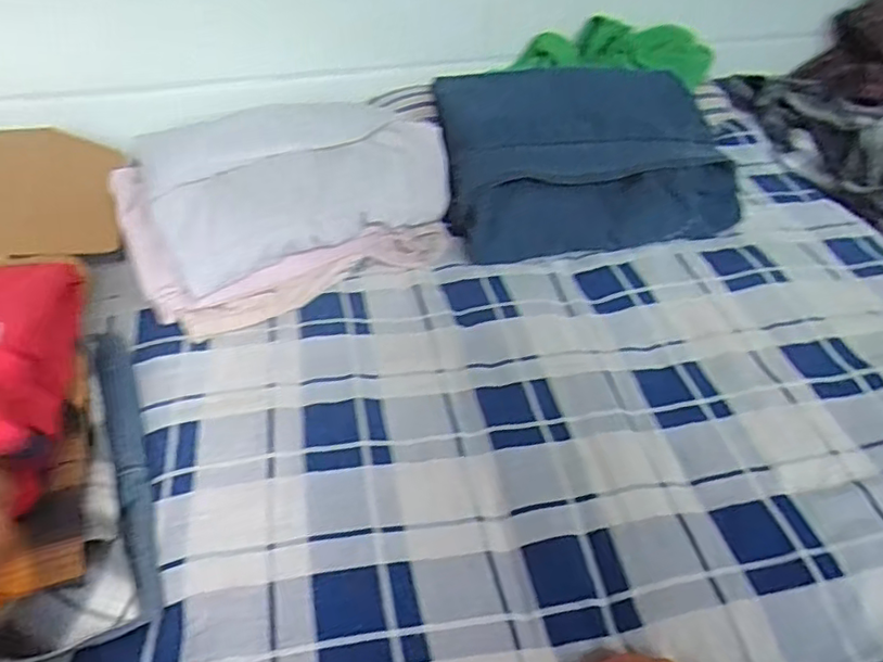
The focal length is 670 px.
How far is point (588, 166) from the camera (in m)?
0.725
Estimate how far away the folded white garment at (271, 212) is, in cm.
68.7
